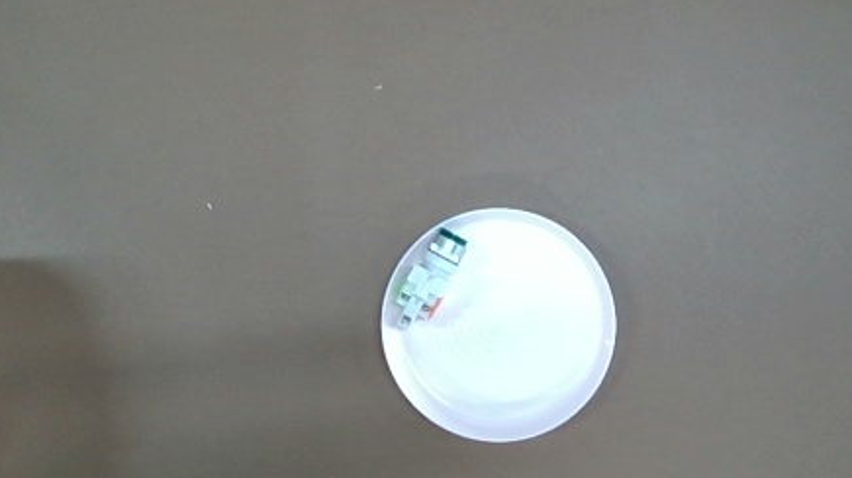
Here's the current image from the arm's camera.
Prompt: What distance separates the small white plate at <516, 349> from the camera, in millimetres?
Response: 612 millimetres

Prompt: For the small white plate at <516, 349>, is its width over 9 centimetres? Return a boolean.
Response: true

